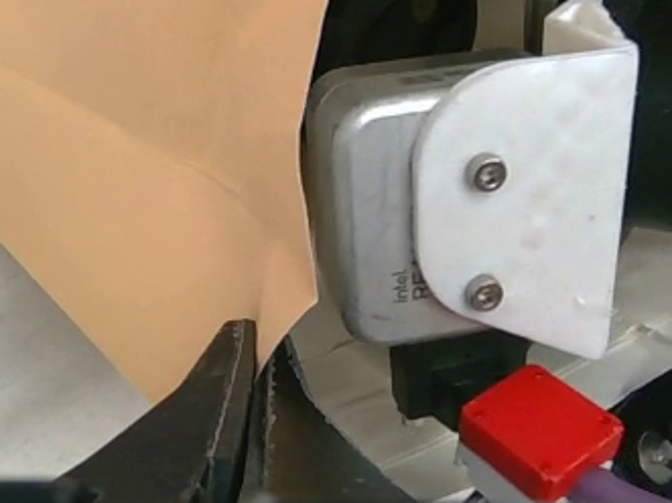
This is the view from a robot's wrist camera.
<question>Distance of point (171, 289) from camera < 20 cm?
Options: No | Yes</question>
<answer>Yes</answer>
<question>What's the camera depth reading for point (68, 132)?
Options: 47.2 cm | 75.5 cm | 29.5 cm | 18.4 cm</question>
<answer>18.4 cm</answer>
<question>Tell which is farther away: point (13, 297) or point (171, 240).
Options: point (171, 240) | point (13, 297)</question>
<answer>point (13, 297)</answer>
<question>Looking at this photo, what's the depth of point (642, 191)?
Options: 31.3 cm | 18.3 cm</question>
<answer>18.3 cm</answer>
